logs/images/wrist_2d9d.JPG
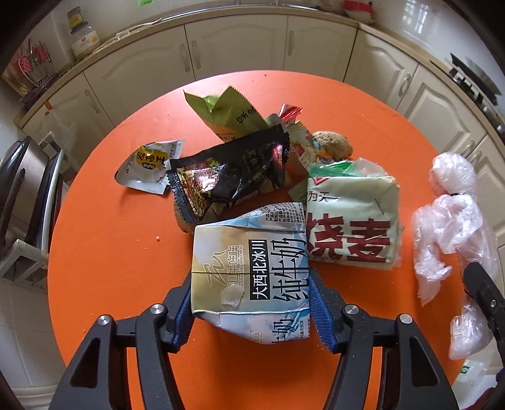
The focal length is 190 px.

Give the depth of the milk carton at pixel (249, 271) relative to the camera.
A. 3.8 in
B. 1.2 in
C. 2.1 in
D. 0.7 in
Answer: A
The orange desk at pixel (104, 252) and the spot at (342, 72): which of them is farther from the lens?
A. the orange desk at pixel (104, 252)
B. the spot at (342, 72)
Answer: B
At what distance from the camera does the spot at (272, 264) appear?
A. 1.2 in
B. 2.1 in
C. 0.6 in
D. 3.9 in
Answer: D
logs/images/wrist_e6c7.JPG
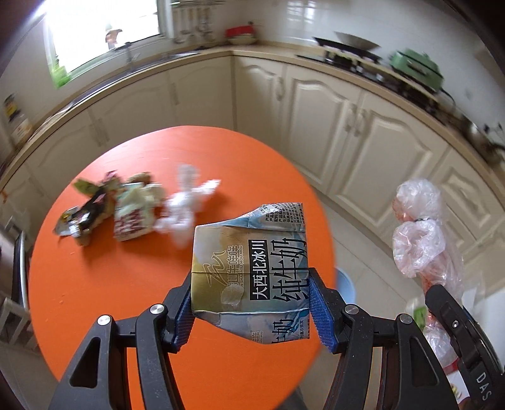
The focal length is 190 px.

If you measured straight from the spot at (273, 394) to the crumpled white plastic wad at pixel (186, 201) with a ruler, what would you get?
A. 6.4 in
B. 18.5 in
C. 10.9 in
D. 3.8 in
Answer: C
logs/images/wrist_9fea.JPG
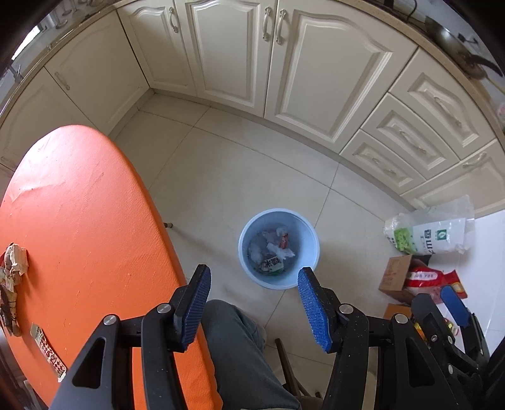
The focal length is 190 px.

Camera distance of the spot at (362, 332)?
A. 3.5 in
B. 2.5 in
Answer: B
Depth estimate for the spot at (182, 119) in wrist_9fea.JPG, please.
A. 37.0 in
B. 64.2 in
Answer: A
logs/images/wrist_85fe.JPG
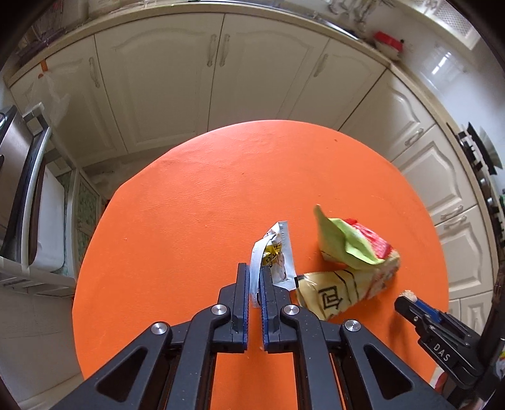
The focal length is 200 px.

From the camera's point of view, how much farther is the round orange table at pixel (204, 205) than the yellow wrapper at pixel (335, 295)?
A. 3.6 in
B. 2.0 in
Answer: B
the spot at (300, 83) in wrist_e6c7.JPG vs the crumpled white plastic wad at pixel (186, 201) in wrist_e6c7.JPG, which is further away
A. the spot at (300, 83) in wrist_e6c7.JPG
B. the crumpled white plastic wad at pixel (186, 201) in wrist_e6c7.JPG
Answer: A
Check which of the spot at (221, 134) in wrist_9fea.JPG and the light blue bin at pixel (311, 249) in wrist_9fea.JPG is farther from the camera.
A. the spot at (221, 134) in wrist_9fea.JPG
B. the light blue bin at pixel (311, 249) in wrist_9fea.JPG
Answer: A
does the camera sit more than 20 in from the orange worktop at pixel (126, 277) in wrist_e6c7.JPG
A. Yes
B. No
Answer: B
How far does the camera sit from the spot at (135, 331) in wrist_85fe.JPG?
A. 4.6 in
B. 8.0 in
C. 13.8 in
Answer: A
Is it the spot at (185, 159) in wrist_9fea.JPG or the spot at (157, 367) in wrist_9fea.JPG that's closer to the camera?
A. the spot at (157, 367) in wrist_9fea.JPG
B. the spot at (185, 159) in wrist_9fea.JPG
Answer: A
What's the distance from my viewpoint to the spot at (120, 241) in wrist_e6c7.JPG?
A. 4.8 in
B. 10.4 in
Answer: B
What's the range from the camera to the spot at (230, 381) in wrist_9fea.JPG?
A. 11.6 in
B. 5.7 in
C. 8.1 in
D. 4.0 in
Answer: A
